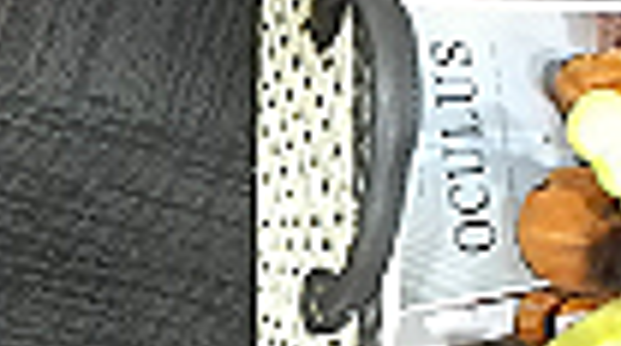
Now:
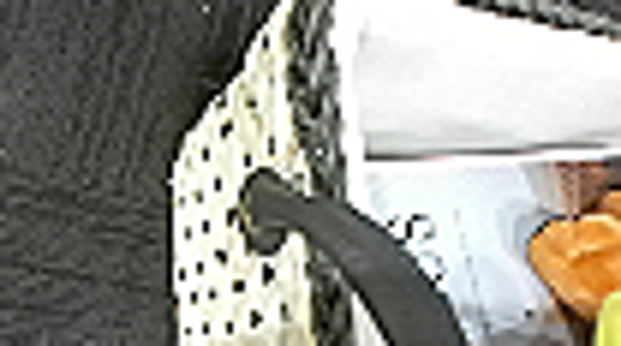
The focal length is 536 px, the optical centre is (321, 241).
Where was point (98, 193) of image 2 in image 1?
[184, 131]
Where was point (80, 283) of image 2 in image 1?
[165, 208]
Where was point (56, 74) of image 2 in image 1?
[152, 24]
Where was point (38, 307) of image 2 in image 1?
[129, 225]
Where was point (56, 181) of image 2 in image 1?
[150, 116]
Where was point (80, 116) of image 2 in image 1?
[172, 60]
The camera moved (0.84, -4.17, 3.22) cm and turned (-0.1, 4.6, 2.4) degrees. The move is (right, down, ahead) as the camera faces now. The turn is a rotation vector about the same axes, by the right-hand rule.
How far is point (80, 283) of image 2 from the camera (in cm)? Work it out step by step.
Same point in image 1: (165, 208)
Lens distortion: small
Without the rotation = (165, 208) rotated by (0.1, -4.6, -2.4) degrees = (116, 214)
Parallax in y = 214 − 283 = -69 px
Pixels from centre = 214 − 241 = -27 px
Depth = (focal length × move down − pixels from centre × move ahead) ÷ parallax = (536 × (-4.17) − (-27) × 3.22) ÷ (-69) = (-2235.12 − (-86.94)) ÷ (-69) = -2148.18 ÷ (-69) = 31.1 cm
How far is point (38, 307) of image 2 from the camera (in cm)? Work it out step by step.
Same point in image 1: (129, 225)
Lens distortion: small
Without the rotation = (129, 225) rotated by (0.1, -4.6, -2.4) degrees = (78, 233)
Parallax in y = 233 − 307 = -74 px
Pixels from centre = 233 − 241 = -8 px
Depth = (focal length × move down − pixels from centre × move ahead) ÷ parallax = (536 × (-4.17) − (-8) × 3.22) ÷ (-74) = (-2235.12 − (-25.76)) ÷ (-74) = -2209.36 ÷ (-74) = 29.9 cm
